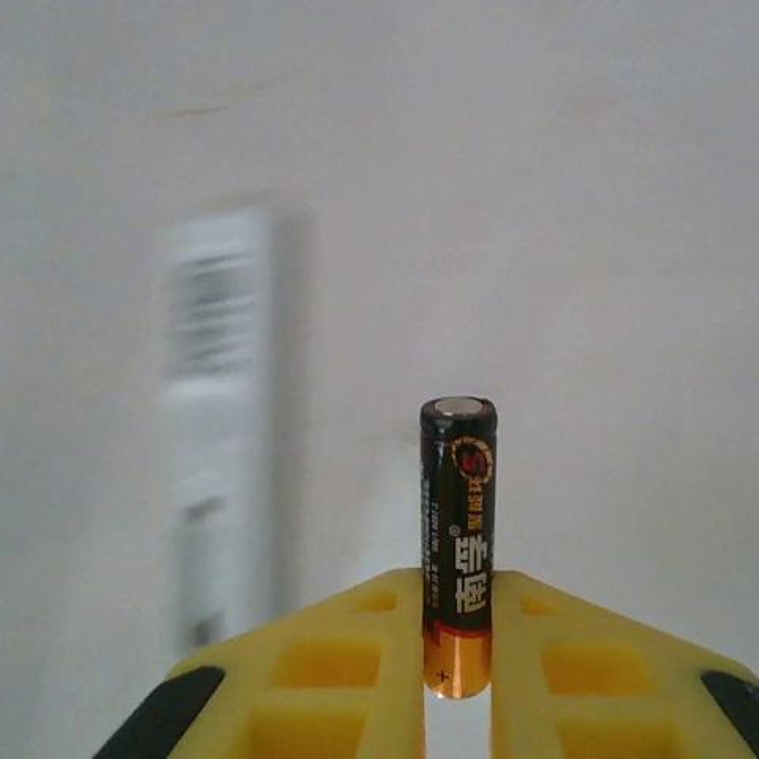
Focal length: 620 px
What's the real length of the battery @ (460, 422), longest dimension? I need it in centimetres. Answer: 4.2 centimetres
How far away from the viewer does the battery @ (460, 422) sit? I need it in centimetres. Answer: 7.8 centimetres
